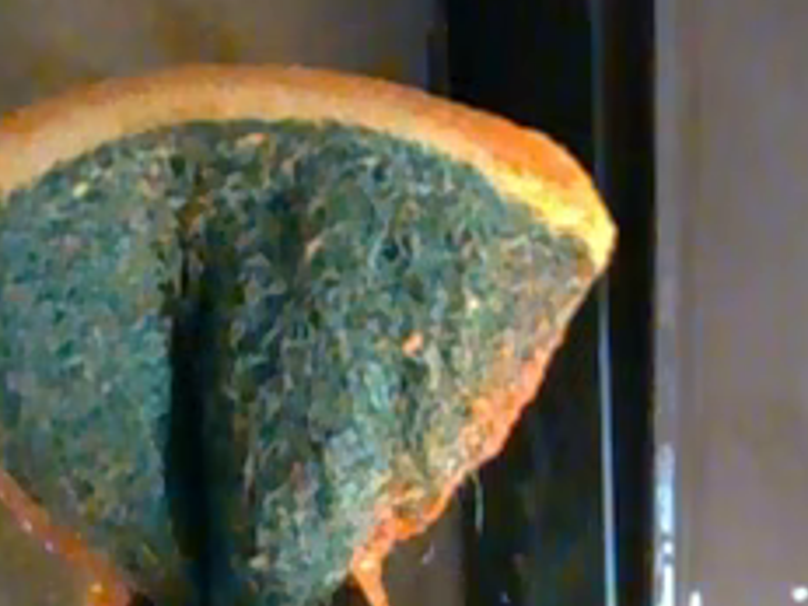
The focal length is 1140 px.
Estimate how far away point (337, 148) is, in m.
0.086
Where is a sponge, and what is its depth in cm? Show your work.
Position in the image: (229, 274)
Opposite edges: (47, 531), (582, 174)
Apparent size = √((582 − 47)² + (531 − 174)²) = 643 px
Physical size ≈ 5.1 cm
Distance = focal length × physical size ÷ apparent size = 1140 × 5.1 ÷ 643 = 9.0 cm
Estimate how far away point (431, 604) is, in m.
0.180
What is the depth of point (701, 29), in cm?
18.2
